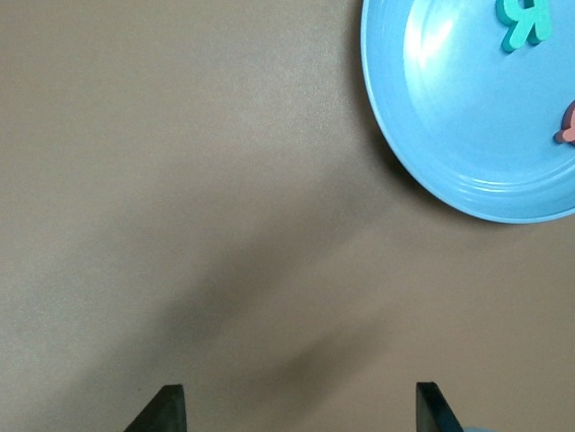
If this photo were printed as a transparency, would the green letter appear on the right or left when viewed face-down?
[A] right
[B] left
Answer:
B
If a curtain were drawn across the photo starting from the right edge, would the green letter be hidden before the centre is?
[A] no
[B] yes
Answer:
B
Measuring x from the photo's centre, increasing to the left, is the blue plate at (468,112)'s horizontal error positive or negative?
[A] positive
[B] negative
Answer:
B
